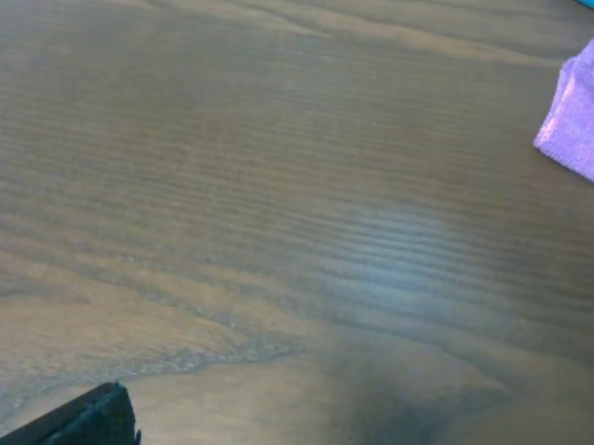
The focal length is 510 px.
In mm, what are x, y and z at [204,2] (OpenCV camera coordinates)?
(-53, -129, 313)

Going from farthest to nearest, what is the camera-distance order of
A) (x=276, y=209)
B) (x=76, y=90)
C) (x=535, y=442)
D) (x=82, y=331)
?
(x=76, y=90) > (x=276, y=209) > (x=82, y=331) > (x=535, y=442)

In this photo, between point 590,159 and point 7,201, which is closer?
point 590,159

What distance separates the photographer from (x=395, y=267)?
0.207 m

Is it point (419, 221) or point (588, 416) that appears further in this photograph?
point (419, 221)

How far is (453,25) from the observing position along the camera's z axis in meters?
0.289

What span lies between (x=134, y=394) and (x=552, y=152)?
20.5cm

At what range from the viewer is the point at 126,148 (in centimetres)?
25.3

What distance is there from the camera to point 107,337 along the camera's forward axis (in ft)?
0.662

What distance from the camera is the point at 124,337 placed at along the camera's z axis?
201 mm

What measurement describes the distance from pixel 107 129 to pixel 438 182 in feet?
0.526

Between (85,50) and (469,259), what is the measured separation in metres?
0.231

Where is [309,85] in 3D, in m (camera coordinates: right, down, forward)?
(0.007, -0.071, 0.269)

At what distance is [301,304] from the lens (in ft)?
0.663

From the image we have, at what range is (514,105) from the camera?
252 mm

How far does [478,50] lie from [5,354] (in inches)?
10.42

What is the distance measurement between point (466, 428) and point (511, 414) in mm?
18

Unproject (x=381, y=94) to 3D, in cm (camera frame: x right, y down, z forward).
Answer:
(4.4, -6.6, 26.2)

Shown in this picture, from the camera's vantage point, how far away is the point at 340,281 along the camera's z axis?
206 millimetres

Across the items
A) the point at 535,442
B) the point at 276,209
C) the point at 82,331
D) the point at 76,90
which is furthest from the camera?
the point at 76,90

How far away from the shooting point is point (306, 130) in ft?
0.825

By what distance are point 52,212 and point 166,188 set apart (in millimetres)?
48
